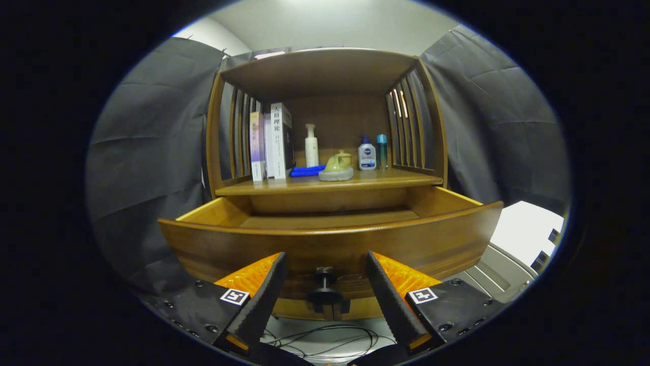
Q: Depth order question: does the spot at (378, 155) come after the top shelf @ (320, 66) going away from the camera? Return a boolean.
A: True
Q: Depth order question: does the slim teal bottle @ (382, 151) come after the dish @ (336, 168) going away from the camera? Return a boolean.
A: True
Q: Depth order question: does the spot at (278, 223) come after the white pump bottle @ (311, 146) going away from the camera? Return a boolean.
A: False
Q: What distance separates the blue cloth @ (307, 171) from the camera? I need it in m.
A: The depth is 0.503 m.
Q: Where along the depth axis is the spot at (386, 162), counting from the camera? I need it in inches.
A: The depth is 22.5 in.
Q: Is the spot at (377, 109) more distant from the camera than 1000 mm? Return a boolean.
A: False
